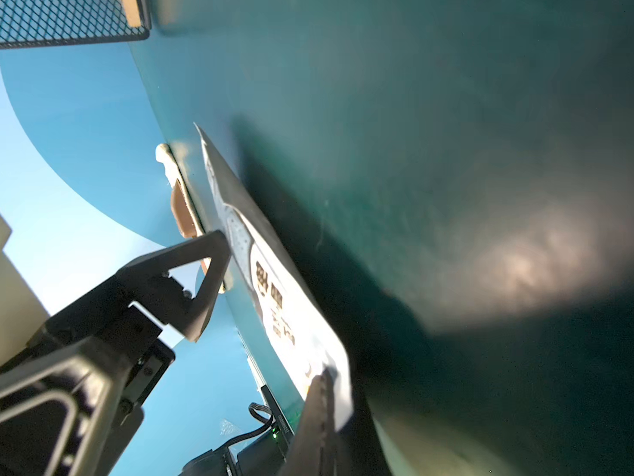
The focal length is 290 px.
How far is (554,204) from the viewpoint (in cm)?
2.8

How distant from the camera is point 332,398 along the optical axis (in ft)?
0.27

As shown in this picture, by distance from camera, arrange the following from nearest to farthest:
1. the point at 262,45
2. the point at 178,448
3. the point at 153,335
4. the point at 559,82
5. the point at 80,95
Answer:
1. the point at 559,82
2. the point at 262,45
3. the point at 153,335
4. the point at 80,95
5. the point at 178,448

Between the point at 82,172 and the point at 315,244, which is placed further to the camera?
the point at 82,172

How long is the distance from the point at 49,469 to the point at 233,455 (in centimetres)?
38.3

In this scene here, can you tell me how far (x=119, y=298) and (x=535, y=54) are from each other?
22.0 centimetres

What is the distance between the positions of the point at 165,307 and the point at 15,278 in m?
0.07

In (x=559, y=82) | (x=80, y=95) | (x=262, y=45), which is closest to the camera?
(x=559, y=82)

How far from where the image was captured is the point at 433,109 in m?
0.04

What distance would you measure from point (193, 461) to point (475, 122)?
49.3 cm

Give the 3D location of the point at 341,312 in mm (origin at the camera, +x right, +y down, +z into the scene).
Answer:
(7, 20, 84)

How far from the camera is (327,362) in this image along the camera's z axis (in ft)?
0.27

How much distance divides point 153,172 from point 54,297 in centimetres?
27.5

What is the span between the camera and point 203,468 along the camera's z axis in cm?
36.8

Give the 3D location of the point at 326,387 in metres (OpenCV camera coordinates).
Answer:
(0.003, 0.040, 0.084)

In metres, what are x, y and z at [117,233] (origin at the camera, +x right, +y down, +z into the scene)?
(-0.385, -0.008, 0.568)

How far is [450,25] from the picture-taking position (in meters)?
0.03

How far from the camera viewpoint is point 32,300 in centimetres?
15.6

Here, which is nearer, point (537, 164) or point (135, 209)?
point (537, 164)

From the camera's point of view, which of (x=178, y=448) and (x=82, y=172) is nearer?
(x=82, y=172)

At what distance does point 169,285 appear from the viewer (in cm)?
19.0

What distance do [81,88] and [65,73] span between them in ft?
0.10

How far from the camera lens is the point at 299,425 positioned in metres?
0.07
